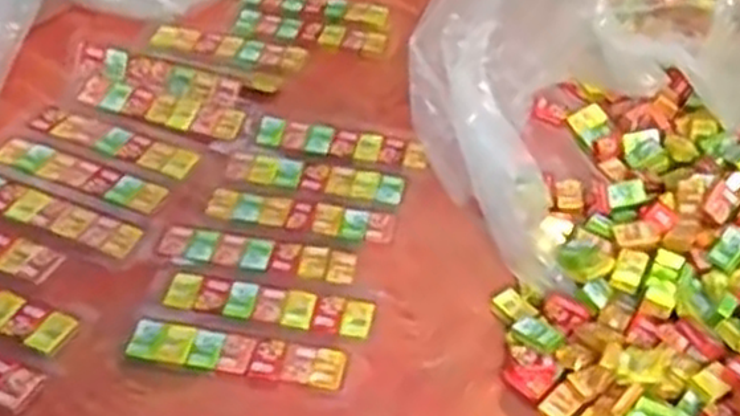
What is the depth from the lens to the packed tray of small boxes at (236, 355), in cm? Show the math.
Edges: (129, 338), (344, 374)
Actual size across the line of sight ≈ 12.0 cm
Size in the image = √((344 − 129)² + (374 − 338)²) = 218 px
Focal length ≈ 920 px
Distance = focal length × actual size ÷ size in the image = 920 × 12.0 ÷ 218 = 50.6 cm
